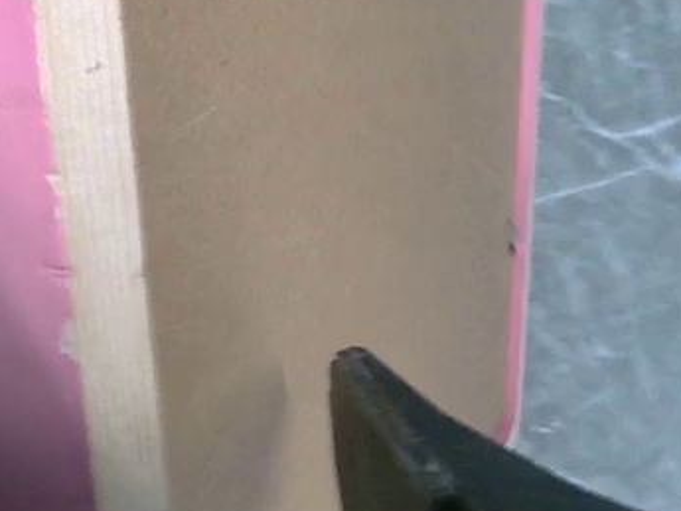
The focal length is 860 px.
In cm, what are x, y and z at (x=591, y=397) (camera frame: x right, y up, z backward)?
(13.3, -7.7, -48.6)

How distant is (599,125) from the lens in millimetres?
434

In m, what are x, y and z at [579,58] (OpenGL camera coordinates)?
(0.109, 0.092, -0.417)

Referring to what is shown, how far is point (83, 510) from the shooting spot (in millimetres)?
101

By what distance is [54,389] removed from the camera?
96mm

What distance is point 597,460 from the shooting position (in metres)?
0.50

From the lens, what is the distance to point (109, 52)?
0.284 ft

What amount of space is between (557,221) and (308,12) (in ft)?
1.06

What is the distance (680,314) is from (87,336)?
1.497ft

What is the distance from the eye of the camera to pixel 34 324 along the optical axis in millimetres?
94

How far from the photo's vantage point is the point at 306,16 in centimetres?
13.6

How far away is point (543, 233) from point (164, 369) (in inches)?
14.11

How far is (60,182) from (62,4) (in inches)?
0.72

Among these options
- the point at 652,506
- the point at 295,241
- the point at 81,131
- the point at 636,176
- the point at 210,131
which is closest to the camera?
the point at 81,131

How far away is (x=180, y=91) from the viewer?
3.96 inches

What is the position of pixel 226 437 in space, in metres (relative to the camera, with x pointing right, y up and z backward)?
(-0.016, -0.025, -0.119)

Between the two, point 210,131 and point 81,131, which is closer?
point 81,131

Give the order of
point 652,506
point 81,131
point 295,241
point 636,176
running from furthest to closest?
point 652,506, point 636,176, point 295,241, point 81,131

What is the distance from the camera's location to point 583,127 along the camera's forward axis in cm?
43.0

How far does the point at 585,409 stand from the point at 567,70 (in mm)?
186

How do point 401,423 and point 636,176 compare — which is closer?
point 401,423

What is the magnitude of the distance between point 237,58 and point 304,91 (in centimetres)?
2.3

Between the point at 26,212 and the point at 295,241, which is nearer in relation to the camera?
the point at 26,212
